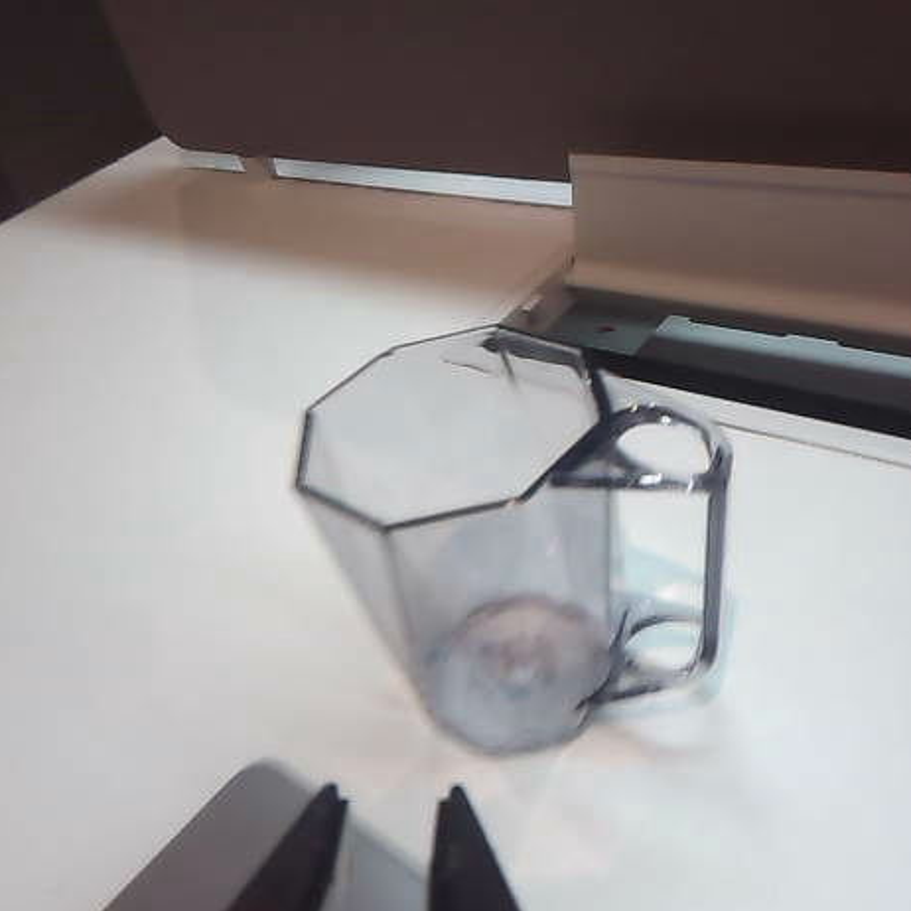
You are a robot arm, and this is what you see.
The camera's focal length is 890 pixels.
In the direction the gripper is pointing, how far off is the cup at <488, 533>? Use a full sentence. Measured along the approach axis, the fingertips are short of the cup at <488, 533> by 9.8 cm.
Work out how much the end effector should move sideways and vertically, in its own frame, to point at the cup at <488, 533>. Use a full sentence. To line the gripper up with the cup at <488, 533> in its own frame, it should move 0.9 cm right and 3.2 cm down.
